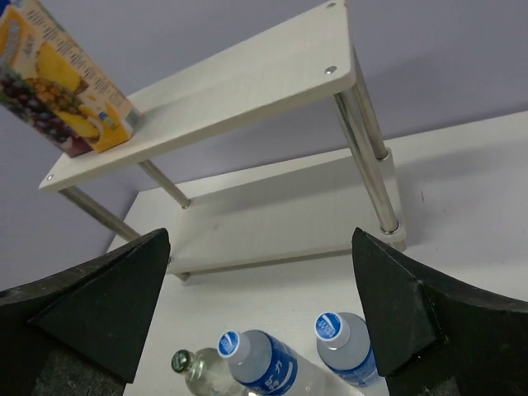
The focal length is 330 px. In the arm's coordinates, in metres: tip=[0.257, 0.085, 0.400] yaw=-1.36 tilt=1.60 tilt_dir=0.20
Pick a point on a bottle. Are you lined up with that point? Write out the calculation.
Bottle: at (262, 363)
Spot straight below the gripper: (411, 395)
Offset right in the image ≈ -0.128 m
Offset up in the image ≈ 0.015 m
Image right, in the arm's axes = (cos(yaw), sin(yaw)) = (cos(-1.36), sin(-1.36)) = (0.209, -0.978)
Image up, in the arm's axes = (-sin(yaw), cos(yaw)) = (0.978, 0.209)
Move = offset right * image right + offset up * image up = -0.128 * (0.209, -0.978) + 0.015 * (0.978, 0.209) = (-0.012, 0.128) m
Goal = tip + move = (0.257, 0.085) + (-0.012, 0.128) = (0.245, 0.213) m
Distance to move = sqrt((-0.012)^2 + 0.128^2) = 0.129 m
Lined up (within 0.02 m)? 0.129 >= 0.02, so no
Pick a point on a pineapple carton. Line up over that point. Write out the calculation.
Pineapple carton: at (54, 87)
Spot straight below the gripper: (411, 395)
Offset right in the image ≈ -0.262 m
Offset up in the image ≈ 0.266 m
Image right, in the arm's axes = (cos(yaw), sin(yaw)) = (cos(-1.36), sin(-1.36)) = (0.209, -0.978)
Image up, in the arm's axes = (-sin(yaw), cos(yaw)) = (0.978, 0.209)
Move = offset right * image right + offset up * image up = -0.262 * (0.209, -0.978) + 0.266 * (0.978, 0.209) = (0.205, 0.312) m
Goal = tip + move = (0.257, 0.085) + (0.205, 0.312) = (0.462, 0.397) m
Distance to move = sqrt(0.205^2 + 0.312^2) = 0.373 m
Lined up already (within 0.02 m)? 0.373 >= 0.02, so no
